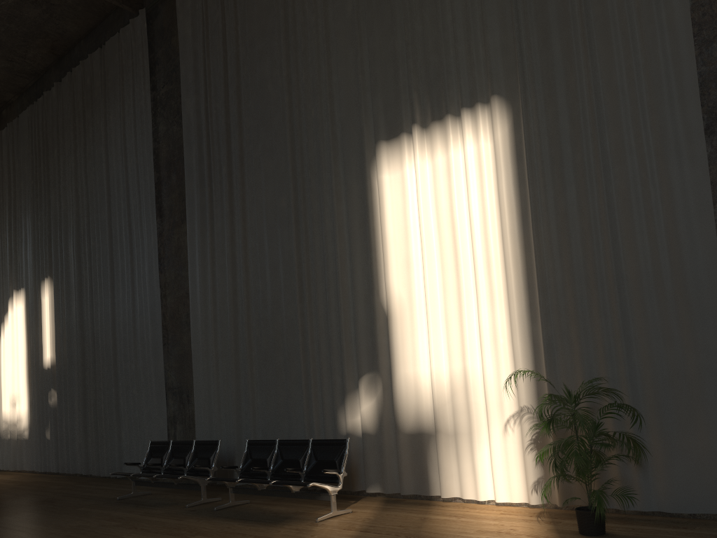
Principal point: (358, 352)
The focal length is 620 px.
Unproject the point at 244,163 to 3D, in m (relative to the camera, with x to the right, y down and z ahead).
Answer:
(-1.75, -2.90, 9.46)

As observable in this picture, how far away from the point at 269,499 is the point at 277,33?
6.66 m

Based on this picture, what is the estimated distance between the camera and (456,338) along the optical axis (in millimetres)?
6981

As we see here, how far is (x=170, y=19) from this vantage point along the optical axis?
36.3 ft

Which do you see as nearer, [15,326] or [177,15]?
[177,15]

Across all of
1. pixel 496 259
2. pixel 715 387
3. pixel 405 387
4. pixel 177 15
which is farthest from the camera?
pixel 177 15

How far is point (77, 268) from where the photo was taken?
42.1ft

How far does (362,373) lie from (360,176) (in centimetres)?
254

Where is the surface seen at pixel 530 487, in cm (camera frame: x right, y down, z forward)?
(177, 140, 633)

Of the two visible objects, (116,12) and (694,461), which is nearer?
(694,461)

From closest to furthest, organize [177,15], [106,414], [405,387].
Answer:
[405,387] < [177,15] < [106,414]

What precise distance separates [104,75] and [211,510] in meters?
9.36

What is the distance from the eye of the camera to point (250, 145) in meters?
9.37

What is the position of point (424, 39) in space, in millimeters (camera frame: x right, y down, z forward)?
(783, -3698, 7280)

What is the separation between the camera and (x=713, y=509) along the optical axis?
531 centimetres

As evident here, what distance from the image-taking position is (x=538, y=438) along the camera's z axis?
20.9 feet

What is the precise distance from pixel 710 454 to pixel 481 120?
410 centimetres

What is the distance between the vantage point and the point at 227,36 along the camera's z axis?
980 cm

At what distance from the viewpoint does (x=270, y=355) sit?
9.01 m

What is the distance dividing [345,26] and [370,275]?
3.36 m

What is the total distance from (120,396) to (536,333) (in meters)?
8.47

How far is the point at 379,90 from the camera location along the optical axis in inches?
303

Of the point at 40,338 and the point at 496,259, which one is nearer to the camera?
the point at 496,259
